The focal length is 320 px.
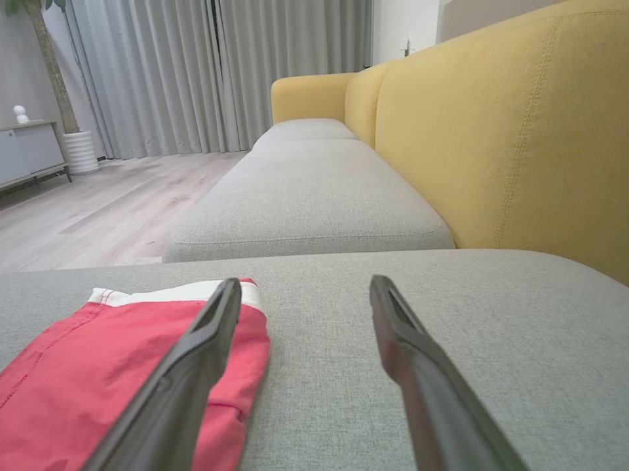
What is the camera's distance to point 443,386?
0.068 meters

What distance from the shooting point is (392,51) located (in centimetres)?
244.1

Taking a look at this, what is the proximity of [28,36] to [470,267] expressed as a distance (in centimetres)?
380.4

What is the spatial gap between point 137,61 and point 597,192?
3880mm

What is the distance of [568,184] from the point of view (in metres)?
0.492

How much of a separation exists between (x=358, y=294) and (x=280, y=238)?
0.926 ft

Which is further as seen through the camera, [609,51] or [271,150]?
[271,150]

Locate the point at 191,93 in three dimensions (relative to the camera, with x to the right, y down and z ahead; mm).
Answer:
(-1257, -1444, 3354)

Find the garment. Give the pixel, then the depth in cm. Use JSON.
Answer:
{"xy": [77, 372], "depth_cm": 18.6}

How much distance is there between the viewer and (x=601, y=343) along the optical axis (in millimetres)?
260

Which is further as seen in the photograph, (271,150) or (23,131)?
(23,131)

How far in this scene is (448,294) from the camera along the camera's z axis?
32.8 centimetres

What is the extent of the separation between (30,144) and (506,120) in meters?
2.908

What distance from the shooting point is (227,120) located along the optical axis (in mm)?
3472

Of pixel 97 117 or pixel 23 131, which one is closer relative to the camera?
pixel 23 131

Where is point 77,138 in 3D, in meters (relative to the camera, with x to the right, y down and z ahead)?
(-2.047, -0.844, 2.743)

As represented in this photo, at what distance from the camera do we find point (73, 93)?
311.4 centimetres

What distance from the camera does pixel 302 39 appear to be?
126.43 inches
